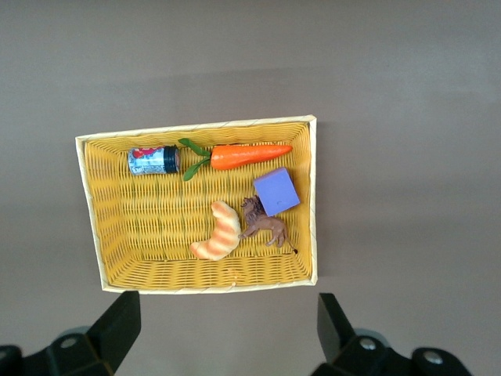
estimated width of the yellow basket:
381 mm.
measured distance the striped croissant toy at <225, 239> to the yellow basket at <146, 217>:
159 mm.
the striped croissant toy range from camera:
540 mm.
